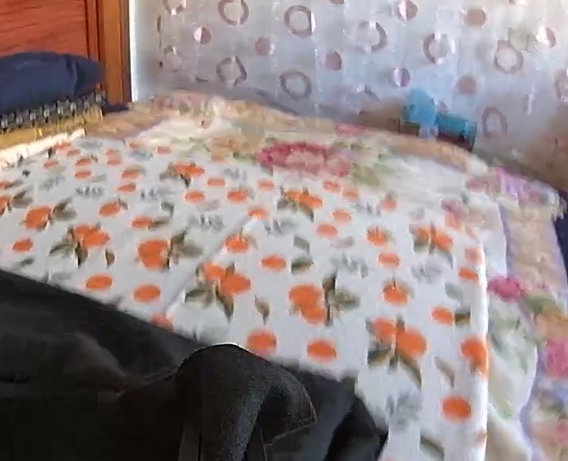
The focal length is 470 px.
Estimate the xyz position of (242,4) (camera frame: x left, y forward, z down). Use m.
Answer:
(0.161, 2.070, -1.069)

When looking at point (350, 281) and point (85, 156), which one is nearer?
point (350, 281)

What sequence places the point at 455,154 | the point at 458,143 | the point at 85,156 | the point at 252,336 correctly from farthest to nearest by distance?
the point at 458,143
the point at 455,154
the point at 85,156
the point at 252,336

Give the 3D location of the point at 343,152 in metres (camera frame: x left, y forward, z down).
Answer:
(-0.176, 1.385, -0.229)

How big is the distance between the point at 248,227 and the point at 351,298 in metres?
0.120

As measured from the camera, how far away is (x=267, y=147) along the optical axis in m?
1.351

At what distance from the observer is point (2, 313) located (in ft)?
0.869

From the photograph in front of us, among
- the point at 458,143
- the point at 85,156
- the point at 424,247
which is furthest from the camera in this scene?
the point at 458,143

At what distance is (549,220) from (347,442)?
1.261 meters

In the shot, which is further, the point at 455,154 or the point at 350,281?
the point at 455,154

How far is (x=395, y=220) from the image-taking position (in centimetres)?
47.7

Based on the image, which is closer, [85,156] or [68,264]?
[68,264]

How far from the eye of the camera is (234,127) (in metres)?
1.454

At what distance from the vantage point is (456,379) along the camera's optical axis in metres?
0.289

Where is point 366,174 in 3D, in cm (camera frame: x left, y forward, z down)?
(-22.0, 127.3, -15.4)

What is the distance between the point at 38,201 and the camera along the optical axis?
0.427 meters

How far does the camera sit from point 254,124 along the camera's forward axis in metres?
1.511

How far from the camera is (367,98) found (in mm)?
2120

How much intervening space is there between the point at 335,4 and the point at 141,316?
2.006 meters

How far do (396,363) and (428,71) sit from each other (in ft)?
6.395

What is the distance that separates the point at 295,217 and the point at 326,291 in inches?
4.41

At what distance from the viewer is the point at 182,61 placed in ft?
7.485

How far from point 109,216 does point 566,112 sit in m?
2.054
